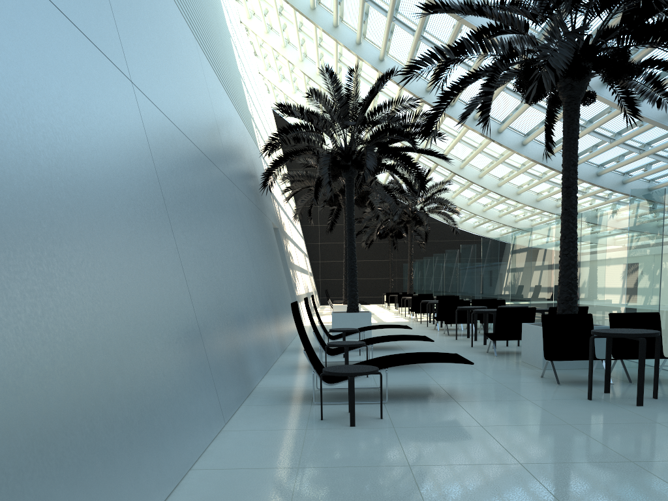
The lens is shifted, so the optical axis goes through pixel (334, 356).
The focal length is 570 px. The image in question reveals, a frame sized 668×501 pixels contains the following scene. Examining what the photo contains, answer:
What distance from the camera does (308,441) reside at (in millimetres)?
4925

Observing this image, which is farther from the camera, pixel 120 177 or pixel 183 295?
pixel 183 295

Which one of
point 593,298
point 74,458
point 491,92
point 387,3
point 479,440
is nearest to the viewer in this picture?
point 74,458

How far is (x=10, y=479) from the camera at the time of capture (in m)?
2.15

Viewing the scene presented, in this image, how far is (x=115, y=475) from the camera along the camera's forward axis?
301 centimetres

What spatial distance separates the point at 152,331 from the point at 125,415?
38.4 inches

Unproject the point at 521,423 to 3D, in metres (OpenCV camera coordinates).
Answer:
(1.78, 0.64, 5.39)

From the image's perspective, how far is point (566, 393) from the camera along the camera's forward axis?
682 cm

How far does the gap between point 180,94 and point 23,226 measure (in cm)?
542

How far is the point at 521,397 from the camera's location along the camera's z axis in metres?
6.60

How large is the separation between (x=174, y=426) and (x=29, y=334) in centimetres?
170

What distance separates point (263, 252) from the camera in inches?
486

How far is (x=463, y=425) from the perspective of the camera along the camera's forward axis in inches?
211

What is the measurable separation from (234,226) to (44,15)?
5.65m

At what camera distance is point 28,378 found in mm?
2428

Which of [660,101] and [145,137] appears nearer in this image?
[145,137]

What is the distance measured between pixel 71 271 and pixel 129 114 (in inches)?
95.4

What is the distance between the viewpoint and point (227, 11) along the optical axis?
19262 mm

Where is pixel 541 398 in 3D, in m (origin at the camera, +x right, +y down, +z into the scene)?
(2.37, 0.49, 6.51)

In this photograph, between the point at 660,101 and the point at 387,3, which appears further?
the point at 387,3

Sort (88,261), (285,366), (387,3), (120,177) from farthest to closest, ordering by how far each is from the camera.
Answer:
1. (387,3)
2. (285,366)
3. (120,177)
4. (88,261)

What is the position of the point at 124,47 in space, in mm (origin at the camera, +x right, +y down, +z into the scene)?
(-1917, -2818, 5197)

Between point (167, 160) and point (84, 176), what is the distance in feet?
7.95
